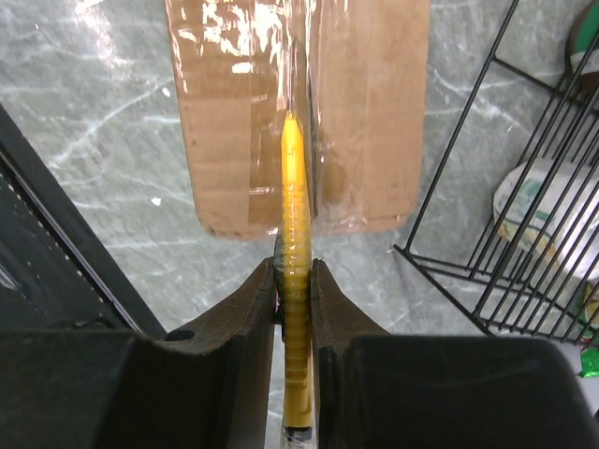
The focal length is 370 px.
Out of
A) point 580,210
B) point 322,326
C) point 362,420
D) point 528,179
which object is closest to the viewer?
point 362,420

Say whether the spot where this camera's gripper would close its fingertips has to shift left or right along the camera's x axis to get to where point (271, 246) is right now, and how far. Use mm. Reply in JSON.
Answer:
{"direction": "left", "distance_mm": 33}

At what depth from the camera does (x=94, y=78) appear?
32.3 cm

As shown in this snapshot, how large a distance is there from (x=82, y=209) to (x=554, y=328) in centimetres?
59.1

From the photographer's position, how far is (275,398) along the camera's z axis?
493mm

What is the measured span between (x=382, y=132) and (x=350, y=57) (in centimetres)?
3.2

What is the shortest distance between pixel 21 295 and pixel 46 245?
0.064 meters

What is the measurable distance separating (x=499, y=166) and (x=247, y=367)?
16.76 inches

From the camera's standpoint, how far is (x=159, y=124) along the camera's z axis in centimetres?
34.5

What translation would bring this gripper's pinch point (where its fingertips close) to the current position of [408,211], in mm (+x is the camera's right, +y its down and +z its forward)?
(52, -23, 20)

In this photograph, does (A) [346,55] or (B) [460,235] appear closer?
(A) [346,55]

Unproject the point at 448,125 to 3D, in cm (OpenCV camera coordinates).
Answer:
(15.1, -10.3, 38.9)

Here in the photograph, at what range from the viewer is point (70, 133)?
33.6 cm

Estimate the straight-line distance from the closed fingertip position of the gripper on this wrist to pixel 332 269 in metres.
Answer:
0.288

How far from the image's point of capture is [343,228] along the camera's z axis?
16.4cm

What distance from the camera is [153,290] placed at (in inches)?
16.04

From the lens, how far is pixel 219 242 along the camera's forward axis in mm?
398

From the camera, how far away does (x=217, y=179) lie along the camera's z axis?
0.151 meters

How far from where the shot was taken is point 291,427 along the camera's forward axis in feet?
0.426

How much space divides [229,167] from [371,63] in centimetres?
6.9

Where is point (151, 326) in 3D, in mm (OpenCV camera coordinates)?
(-181, 122, 427)

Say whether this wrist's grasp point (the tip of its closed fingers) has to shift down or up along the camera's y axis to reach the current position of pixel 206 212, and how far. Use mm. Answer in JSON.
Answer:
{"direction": "up", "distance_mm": 23}

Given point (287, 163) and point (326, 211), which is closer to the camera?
point (287, 163)

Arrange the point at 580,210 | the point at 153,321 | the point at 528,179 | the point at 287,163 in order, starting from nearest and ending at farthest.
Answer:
the point at 287,163 < the point at 580,210 < the point at 528,179 < the point at 153,321

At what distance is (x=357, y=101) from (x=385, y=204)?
4.6cm

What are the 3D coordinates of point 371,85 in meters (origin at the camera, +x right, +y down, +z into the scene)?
(0.026, -0.055, 0.146)

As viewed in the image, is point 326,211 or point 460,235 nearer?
point 326,211
